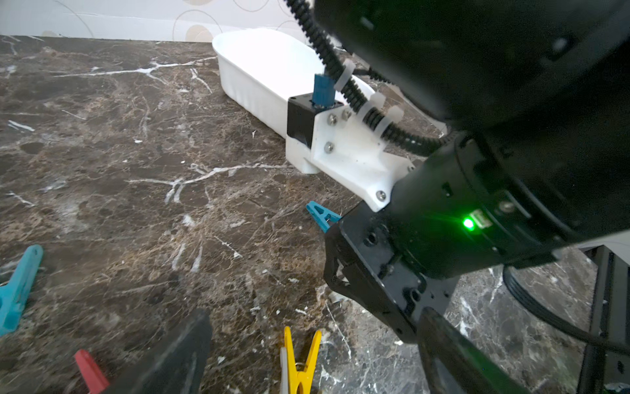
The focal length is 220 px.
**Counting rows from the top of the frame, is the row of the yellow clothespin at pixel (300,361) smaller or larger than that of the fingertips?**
larger

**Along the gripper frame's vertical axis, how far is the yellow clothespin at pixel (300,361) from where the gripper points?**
down 106 mm

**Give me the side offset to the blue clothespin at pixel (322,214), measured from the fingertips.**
right 11 mm

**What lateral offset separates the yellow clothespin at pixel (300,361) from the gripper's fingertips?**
left 10 mm

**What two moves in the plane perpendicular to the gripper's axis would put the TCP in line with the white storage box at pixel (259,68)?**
left 98 mm, up 101 mm

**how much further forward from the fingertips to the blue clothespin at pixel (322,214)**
160 mm

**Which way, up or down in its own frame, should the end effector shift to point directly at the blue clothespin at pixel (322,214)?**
down

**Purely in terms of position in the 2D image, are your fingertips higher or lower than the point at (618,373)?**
higher

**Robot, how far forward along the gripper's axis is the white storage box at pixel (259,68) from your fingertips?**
407 mm

